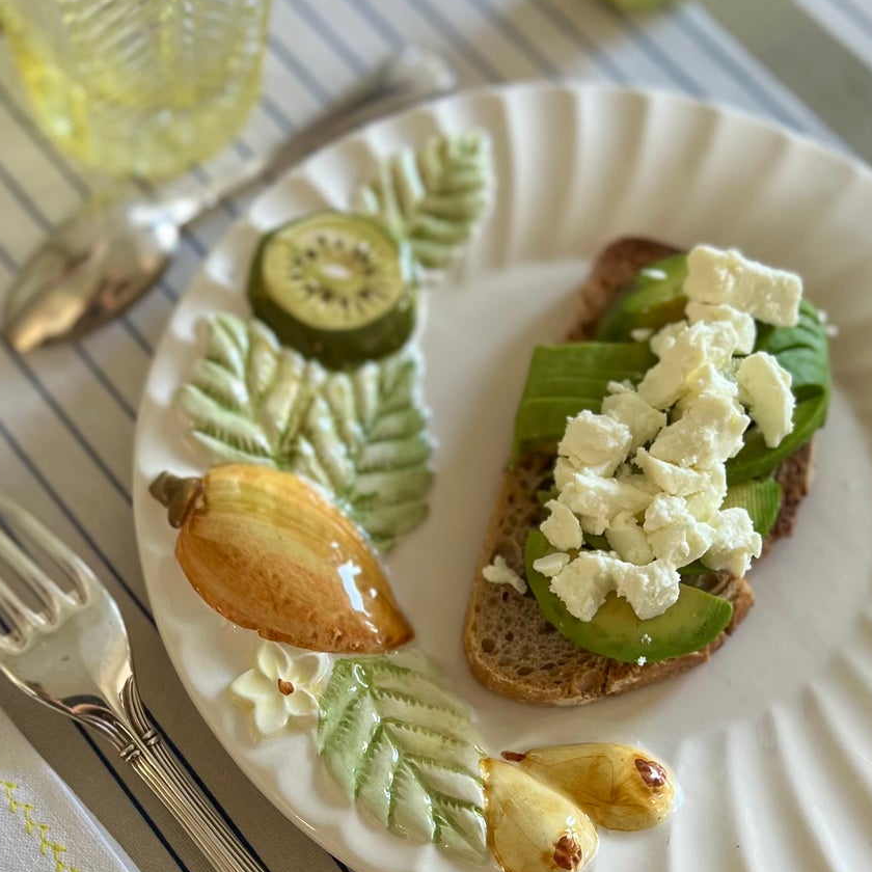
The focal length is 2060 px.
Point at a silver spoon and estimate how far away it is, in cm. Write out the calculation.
Pixel: (153, 225)
Edge pixels: (4, 321), (444, 61)
Apparent size = sqrt((444 - 4)^2 + (321 - 61)^2) = 511 px
Actual size: about 13.0 cm
Distance from the camera = focal length * actual size / apparent size = 2060 * 13.0 / 511 = 52.4 cm
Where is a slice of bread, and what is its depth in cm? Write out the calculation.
Pixel: (522, 501)
Edge pixels: (539, 701), (662, 245)
Apparent size = sqrt((662 - 539)^2 + (701 - 245)^2) = 472 px
Actual size: about 10.3 cm
Distance from the camera = focal length * actual size / apparent size = 2060 * 10.3 / 472 = 45.0 cm
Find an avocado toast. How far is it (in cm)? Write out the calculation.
Pixel: (526, 493)
Edge pixels: (550, 701), (714, 257)
Apparent size = sqrt((714 - 550)^2 + (701 - 257)^2) = 473 px
Actual size: about 10.4 cm
Distance from the camera = focal length * actual size / apparent size = 2060 * 10.4 / 473 = 45.3 cm
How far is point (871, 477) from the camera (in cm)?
47.7
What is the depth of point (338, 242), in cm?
48.5
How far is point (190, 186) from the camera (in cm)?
53.4
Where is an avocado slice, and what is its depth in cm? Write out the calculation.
Pixel: (625, 623)
Edge pixels: (530, 591), (716, 637)
Apparent size = sqrt((716 - 530)^2 + (637 - 591)^2) = 192 px
Actual size: about 4.1 cm
Distance from the camera = focal length * actual size / apparent size = 2060 * 4.1 / 192 = 44.0 cm
